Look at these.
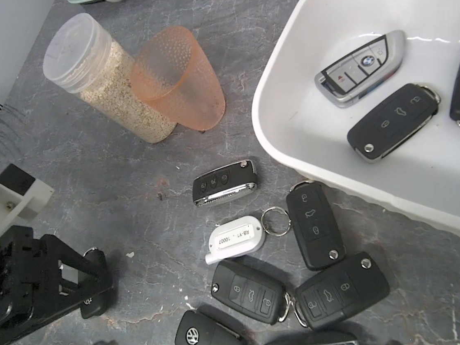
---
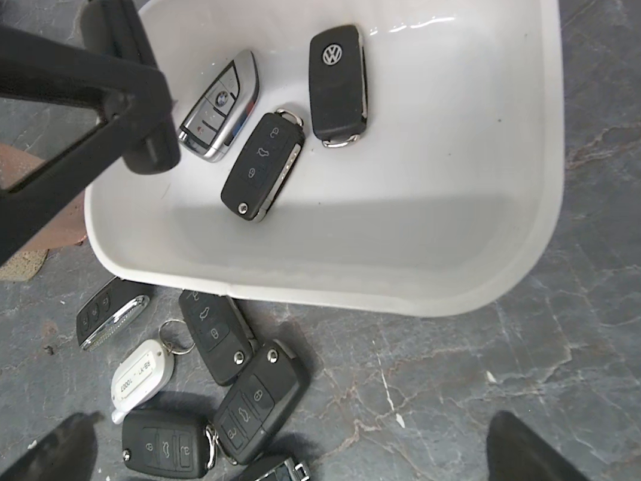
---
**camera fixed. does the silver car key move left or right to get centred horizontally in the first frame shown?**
left

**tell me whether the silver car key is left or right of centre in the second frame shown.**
left

